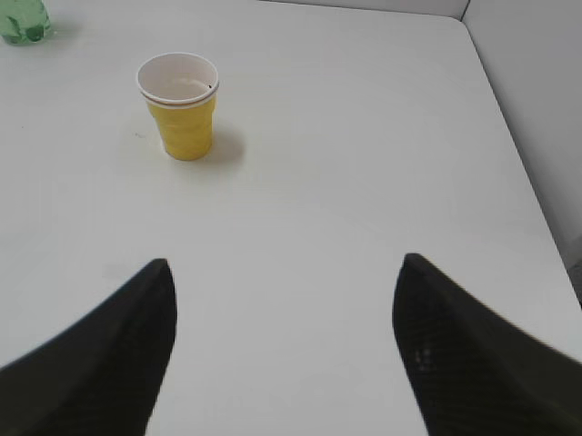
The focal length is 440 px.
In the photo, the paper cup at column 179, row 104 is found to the left of the gripper.
